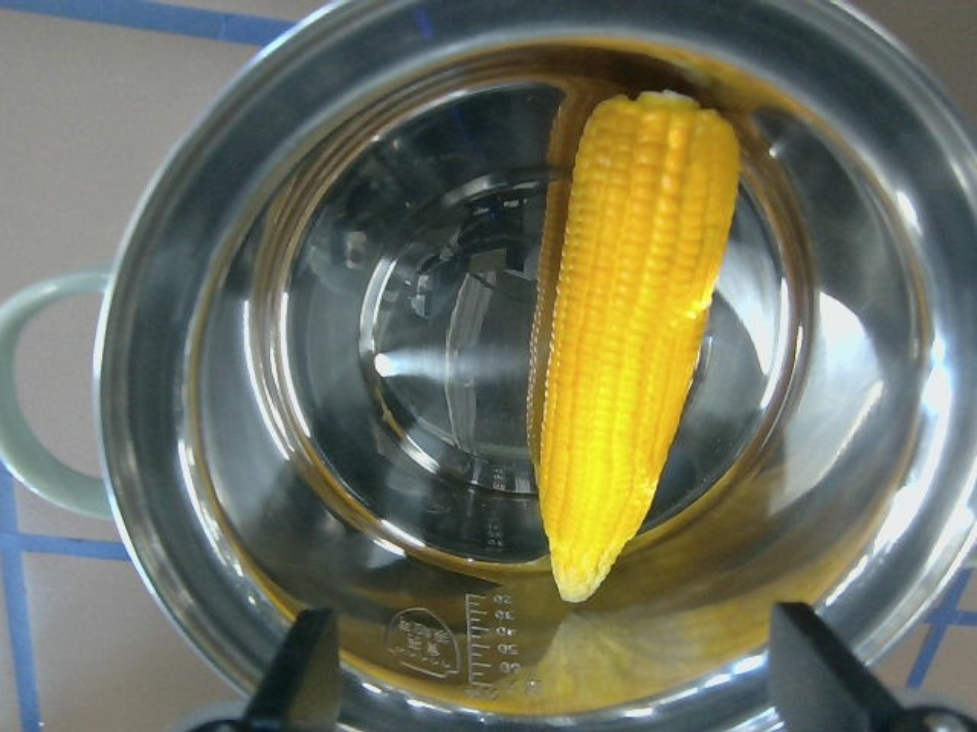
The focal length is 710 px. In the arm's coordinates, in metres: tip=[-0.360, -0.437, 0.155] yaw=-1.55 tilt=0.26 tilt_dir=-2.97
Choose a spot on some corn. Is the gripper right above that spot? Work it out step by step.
Corn: at (657, 168)
Going straight down, the gripper lands at: (509, 396)
Offset right in the picture ≈ 0.036 m
Offset up in the picture ≈ 0.093 m
Picture right, in the arm's axes = (cos(yaw), sin(yaw)) = (cos(-1.55), sin(-1.55)) = (0.021, -1.000)
Picture up, in the arm's axes = (-sin(yaw), cos(yaw)) = (1.000, 0.021)
Move = offset right * picture right + offset up * picture up = 0.036 * (0.021, -1.000) + 0.093 * (1.000, 0.021) = (0.094, -0.034) m
Goal = tip + move = (-0.360, -0.437) + (0.094, -0.034) = (-0.266, -0.471) m
Distance to move = sqrt(0.094^2 + (-0.034)^2) = 0.100 m
Lined up (within 0.02 m)? 0.100 >= 0.02, so no
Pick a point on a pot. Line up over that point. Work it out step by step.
Pot: at (368, 504)
Going straight down, the gripper lands at: (509, 396)
Offset right in the picture ≈ -0.054 m
Offset up in the picture ≈ -0.028 m
Picture right, in the arm's axes = (cos(yaw), sin(yaw)) = (cos(-1.55), sin(-1.55)) = (0.021, -1.000)
Picture up, in the arm's axes = (-sin(yaw), cos(yaw)) = (1.000, 0.021)
Move = offset right * picture right + offset up * picture up = -0.054 * (0.021, -1.000) + (-0.028) * (1.000, 0.021) = (-0.029, 0.053) m
Goal = tip + move = (-0.360, -0.437) + (-0.029, 0.053) = (-0.389, -0.384) m
Distance to move = sqrt((-0.029)^2 + 0.053^2) = 0.060 m
Lined up to begin with (within 0.02 m)? 0.060 >= 0.02, so no
